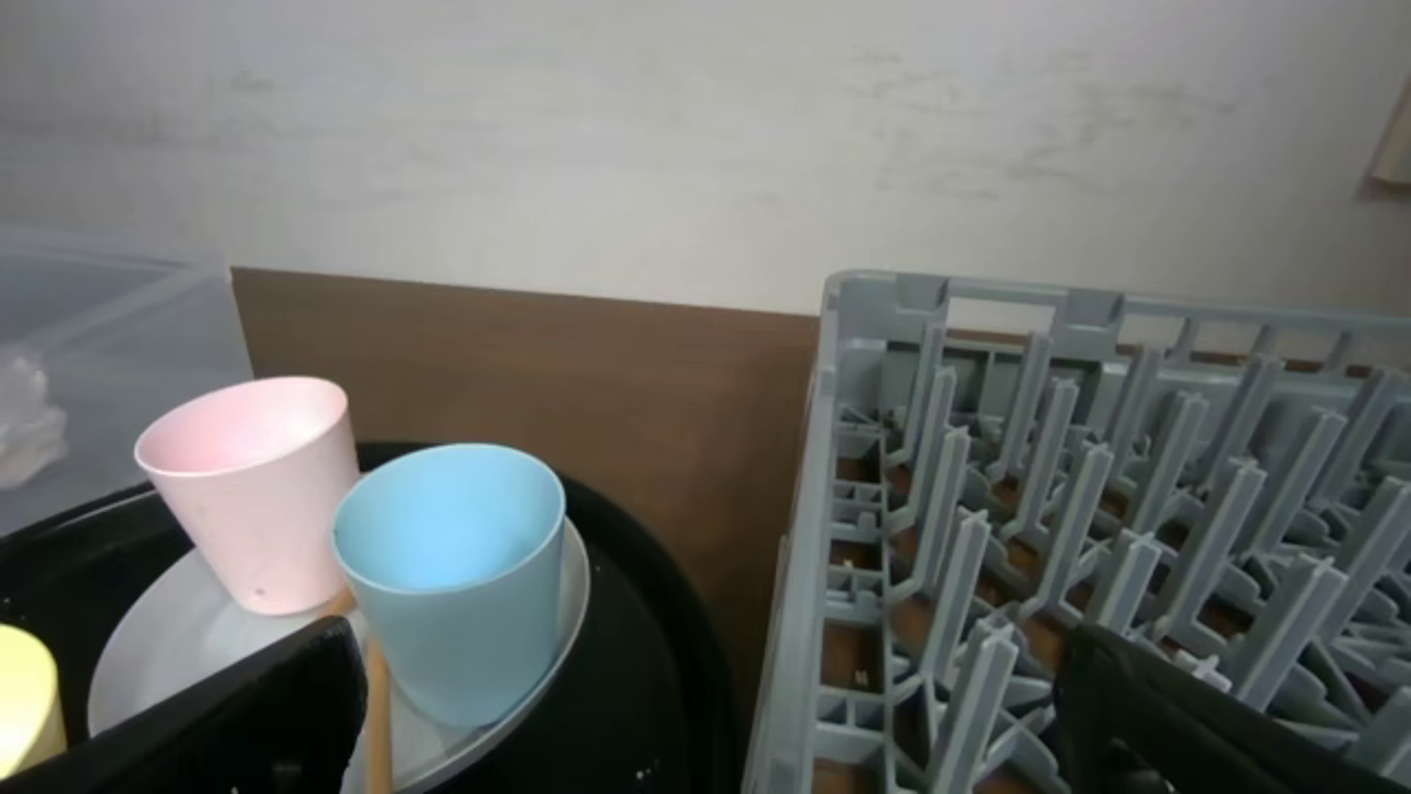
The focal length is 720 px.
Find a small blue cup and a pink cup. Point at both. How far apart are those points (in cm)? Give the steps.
Small blue cup: pixel (448, 521), depth ≈ 27.8 cm
Pink cup: pixel (272, 477), depth ≈ 26.9 cm
Offset in the image plane ≈ 6.6 cm
Depth offset = 27.8 - 26.9 = 0.9 cm
Total distance = √(offset in the image plane² + depth offset²) = √(6.6² + 0.9²) = 6.7 cm
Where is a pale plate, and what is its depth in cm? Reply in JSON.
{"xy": [188, 631], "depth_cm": 29.8}
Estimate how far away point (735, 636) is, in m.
0.31
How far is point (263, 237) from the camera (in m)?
0.69
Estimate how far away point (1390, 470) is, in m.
0.39
